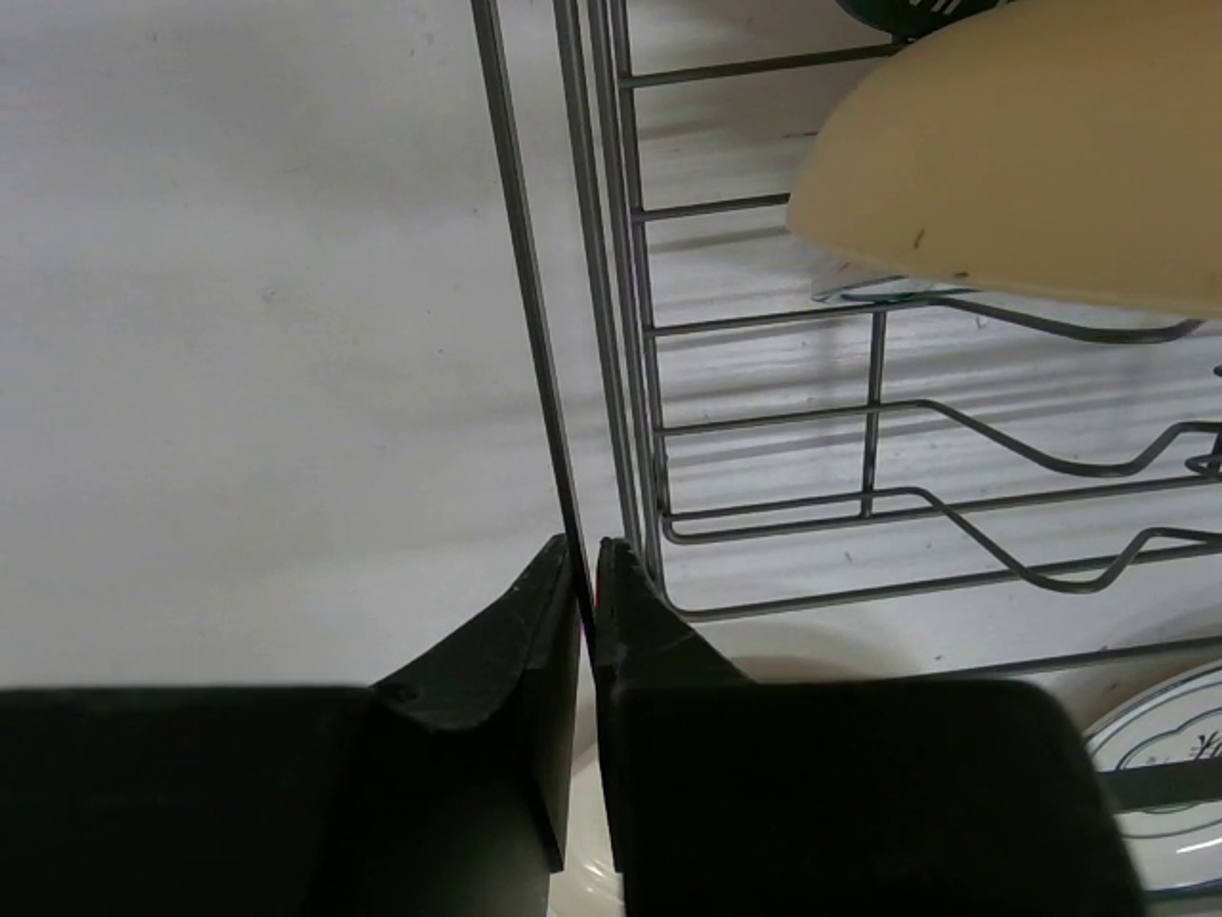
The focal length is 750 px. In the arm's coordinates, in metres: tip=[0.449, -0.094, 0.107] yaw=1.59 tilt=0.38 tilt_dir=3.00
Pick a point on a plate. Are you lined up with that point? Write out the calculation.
Plate: at (1169, 725)
Spot straight below the gripper: (577, 374)
Gap right in the image ≈ 0.255 m
Gap up in the image ≈ -0.172 m
Image right, in the arm's axes = (cos(yaw), sin(yaw)) = (cos(1.59), sin(1.59)) = (-0.019, 1.000)
Image up, in the arm's axes = (-sin(yaw), cos(yaw)) = (-1.000, -0.019)
Move = gap right × image right + gap up × image up = 0.255 × (-0.019, 1.000) + (-0.172) × (-1.000, -0.019) = (0.167, 0.258) m
New position = tip + move = (0.449, -0.094) + (0.167, 0.258) = (0.616, 0.164) m
Distance to move = √(0.167² + 0.258²) = 0.307 m
Lined up (within 0.02 m)? 0.307 ≥ 0.02, so no
